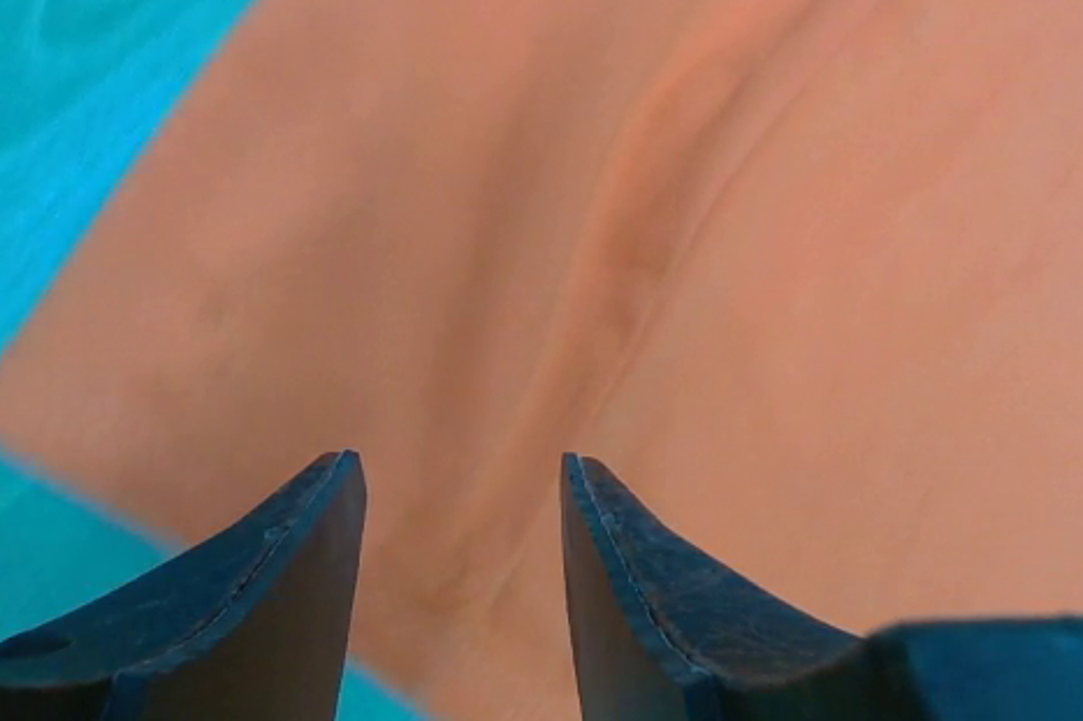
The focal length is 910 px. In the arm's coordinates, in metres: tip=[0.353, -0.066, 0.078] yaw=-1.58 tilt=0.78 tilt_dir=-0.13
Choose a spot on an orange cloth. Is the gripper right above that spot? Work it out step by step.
Orange cloth: pixel (754, 151)
Where the gripper would land: (437, 411)
Error right in the image ≈ 0.075 m
Error up in the image ≈ 0.060 m
Image right, in the arm's axes = (cos(yaw), sin(yaw)) = (cos(-1.58), sin(-1.58)) = (-0.009, -1.000)
Image up, in the arm's axes = (-sin(yaw), cos(yaw)) = (1.000, -0.009)
Move = error right · image right + error up · image up = 0.075 · (-0.009, -1.000) + 0.060 · (1.000, -0.009) = (0.059, -0.076) m
Target = tip + move = (0.353, -0.066) + (0.059, -0.076) = (0.412, -0.142) m
Length of the move = √(0.059² + (-0.076)²) = 0.096 m
Lined up (within 0.02 m)? 0.096 ≥ 0.02, so no
